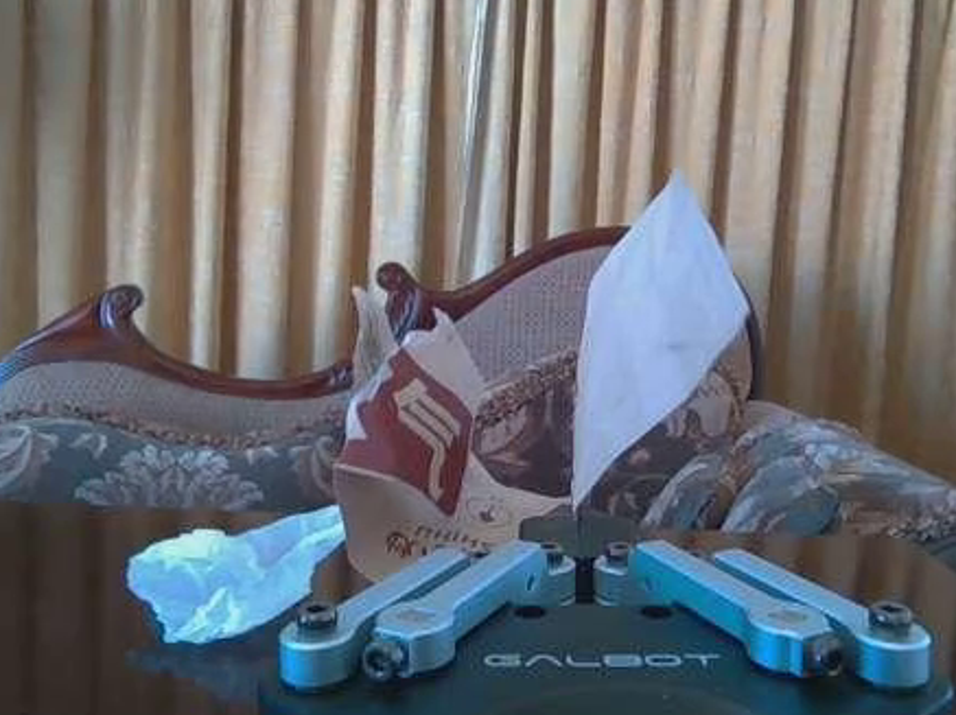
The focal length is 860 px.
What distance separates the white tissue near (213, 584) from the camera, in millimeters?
457 mm
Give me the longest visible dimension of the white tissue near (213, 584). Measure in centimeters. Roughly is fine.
9 cm
